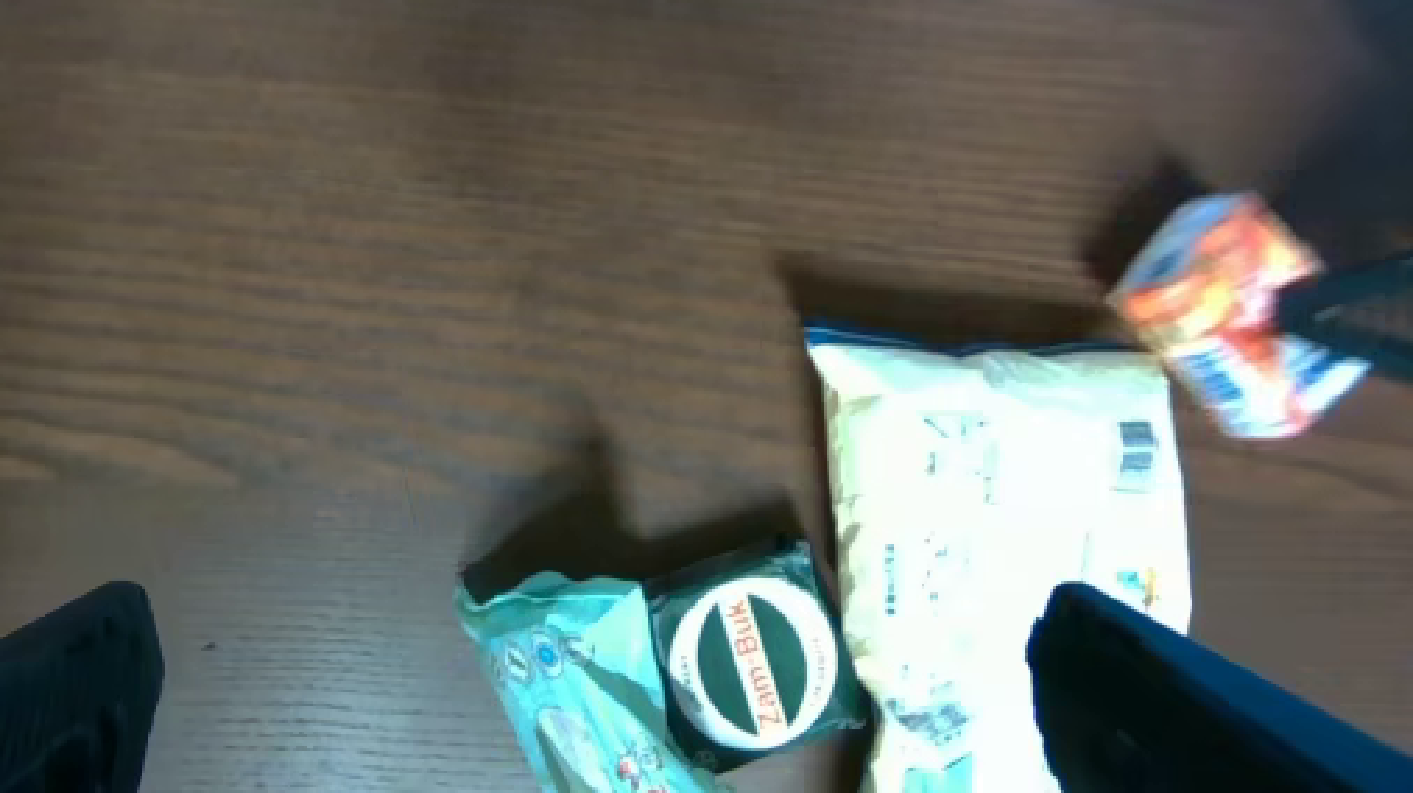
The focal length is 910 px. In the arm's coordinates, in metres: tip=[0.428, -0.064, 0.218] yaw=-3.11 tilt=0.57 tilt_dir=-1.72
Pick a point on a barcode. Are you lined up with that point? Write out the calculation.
Barcode: at (1135, 431)
Spot straight below the gripper: (509, 482)
Offset right in the image ≈ 0.200 m
Offset up in the image ≈ 0.020 m
Image right, in the arm's axes = (cos(yaw), sin(yaw)) = (cos(-3.11), sin(-3.11)) = (-1.000, -0.032)
Image up, in the arm's axes = (-sin(yaw), cos(yaw)) = (0.032, -1.000)
Move = offset right * image right + offset up * image up = 0.200 * (-1.000, -0.032) + 0.020 * (0.032, -1.000) = (-0.199, -0.026) m
Goal = tip + move = (0.428, -0.064) + (-0.199, -0.026) = (0.229, -0.090) m
Distance to move = sqrt((-0.199)^2 + (-0.026)^2) = 0.201 m
Lined up (within 0.02 m)? 0.201 >= 0.02, so no
